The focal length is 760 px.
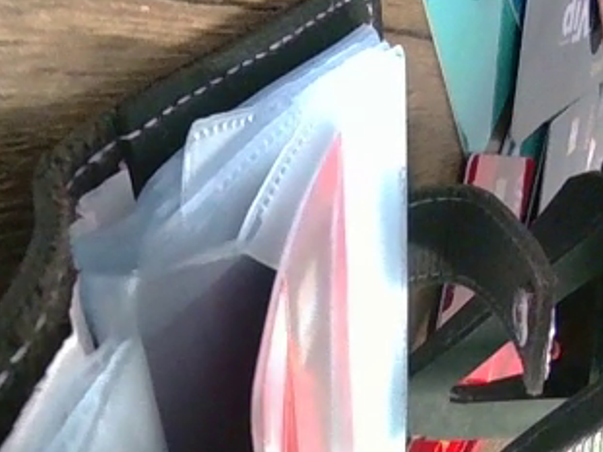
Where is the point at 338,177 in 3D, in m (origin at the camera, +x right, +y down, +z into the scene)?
(0.005, -0.006, 0.096)

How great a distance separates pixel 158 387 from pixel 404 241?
0.178ft

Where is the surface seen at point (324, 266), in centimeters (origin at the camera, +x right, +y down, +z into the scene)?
(0.3, 0.5, 9.1)

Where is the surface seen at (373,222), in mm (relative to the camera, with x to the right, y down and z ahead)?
(10, 0, 109)

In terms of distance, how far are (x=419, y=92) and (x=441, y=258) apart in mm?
32

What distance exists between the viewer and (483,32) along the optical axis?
16.8cm

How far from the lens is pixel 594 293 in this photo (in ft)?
0.604

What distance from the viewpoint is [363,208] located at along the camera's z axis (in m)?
0.106

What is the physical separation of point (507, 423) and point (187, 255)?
0.130 m

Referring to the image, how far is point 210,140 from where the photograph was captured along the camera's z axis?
0.084 metres

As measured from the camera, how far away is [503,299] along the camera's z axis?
131 mm

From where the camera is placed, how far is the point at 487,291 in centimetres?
13.6

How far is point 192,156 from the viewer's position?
82 mm

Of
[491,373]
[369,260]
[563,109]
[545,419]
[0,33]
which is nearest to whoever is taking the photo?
[0,33]

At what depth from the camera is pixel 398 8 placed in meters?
0.133

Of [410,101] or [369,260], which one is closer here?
[369,260]

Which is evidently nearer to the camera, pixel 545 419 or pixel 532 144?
pixel 545 419

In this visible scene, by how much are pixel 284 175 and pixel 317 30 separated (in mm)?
28

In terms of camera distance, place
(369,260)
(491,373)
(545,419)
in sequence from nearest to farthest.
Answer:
(369,260), (545,419), (491,373)

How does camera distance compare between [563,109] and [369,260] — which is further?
[563,109]

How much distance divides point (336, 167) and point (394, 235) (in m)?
0.024

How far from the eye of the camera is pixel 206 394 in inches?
3.20
